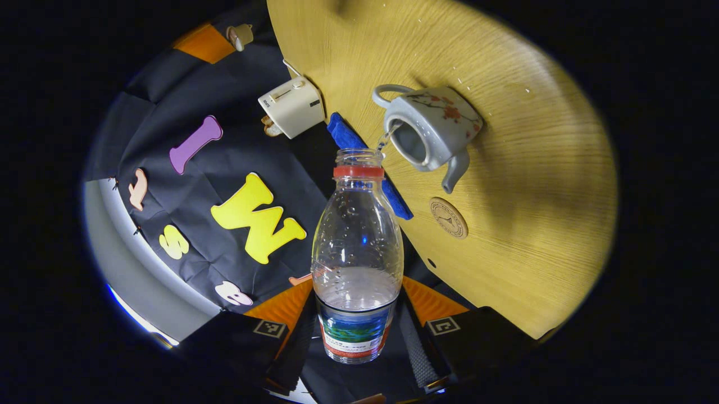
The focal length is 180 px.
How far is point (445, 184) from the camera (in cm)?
13.0
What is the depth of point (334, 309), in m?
0.090
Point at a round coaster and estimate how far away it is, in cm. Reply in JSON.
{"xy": [447, 216], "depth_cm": 29.6}
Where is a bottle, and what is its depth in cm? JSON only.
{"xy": [358, 254], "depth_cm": 9.0}
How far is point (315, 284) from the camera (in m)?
0.099
